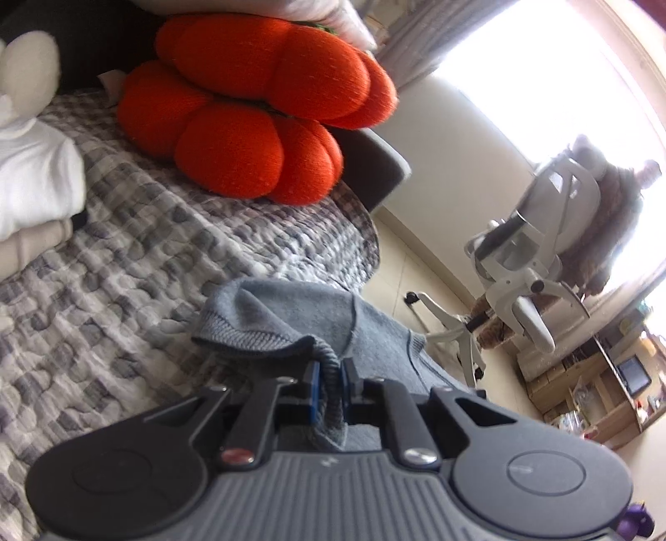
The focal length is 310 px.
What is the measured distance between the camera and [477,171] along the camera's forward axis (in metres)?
1.790

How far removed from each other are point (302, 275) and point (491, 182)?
1997 mm

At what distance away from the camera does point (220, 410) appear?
3.21 inches

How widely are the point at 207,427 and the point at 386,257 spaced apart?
172.2 cm

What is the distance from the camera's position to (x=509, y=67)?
139.7 centimetres

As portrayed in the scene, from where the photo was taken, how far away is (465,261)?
6.804ft

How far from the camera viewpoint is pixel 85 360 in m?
0.143

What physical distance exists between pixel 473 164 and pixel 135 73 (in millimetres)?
2010

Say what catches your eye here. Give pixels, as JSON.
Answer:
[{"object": "white office chair", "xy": [529, 258]}, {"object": "sweater", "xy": [291, 316]}, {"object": "person", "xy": [616, 208]}]

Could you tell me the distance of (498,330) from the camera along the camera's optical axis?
5.039 ft

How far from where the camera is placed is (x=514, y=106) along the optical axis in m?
1.524

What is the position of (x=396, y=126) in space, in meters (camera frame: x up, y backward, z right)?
(1.092, -1.807, 0.445)

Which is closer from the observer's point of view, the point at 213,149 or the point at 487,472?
the point at 487,472

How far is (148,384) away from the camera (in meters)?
0.162

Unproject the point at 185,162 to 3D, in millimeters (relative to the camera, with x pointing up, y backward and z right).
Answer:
(140, -289, -154)

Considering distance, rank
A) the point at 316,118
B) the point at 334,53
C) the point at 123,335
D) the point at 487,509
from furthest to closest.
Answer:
1. the point at 316,118
2. the point at 334,53
3. the point at 123,335
4. the point at 487,509

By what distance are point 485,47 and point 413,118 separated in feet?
2.578

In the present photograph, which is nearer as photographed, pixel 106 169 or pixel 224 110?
pixel 106 169
